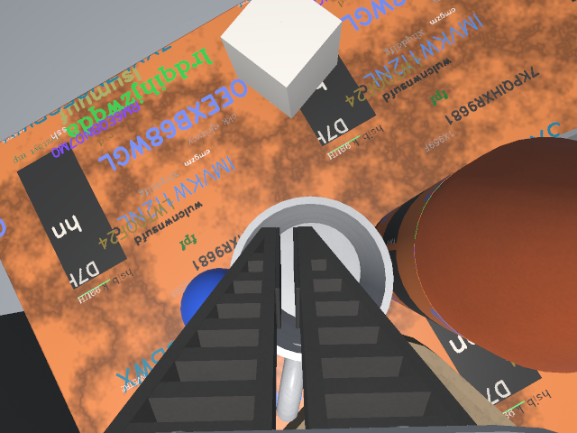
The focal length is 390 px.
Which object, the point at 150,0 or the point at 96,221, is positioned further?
the point at 150,0

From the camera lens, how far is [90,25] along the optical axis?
129.7cm

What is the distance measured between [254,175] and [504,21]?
19.0 cm

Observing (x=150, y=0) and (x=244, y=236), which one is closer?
(x=244, y=236)

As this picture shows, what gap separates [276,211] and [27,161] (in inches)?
8.06

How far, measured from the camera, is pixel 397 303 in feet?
0.79

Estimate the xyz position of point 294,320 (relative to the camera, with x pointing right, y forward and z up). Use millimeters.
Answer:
(3, 225, -60)

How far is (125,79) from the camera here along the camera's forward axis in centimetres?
26.7

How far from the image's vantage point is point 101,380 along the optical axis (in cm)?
24.7

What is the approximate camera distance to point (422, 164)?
0.814ft

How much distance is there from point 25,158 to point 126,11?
1.26 metres

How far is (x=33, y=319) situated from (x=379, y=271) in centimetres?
22.5

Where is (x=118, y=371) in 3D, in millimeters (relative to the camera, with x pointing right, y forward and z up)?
(-107, 247, -97)

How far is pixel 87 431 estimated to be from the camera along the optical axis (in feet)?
0.80

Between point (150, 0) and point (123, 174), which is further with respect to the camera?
point (150, 0)

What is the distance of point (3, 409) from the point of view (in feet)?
1.97

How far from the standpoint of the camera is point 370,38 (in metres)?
0.26
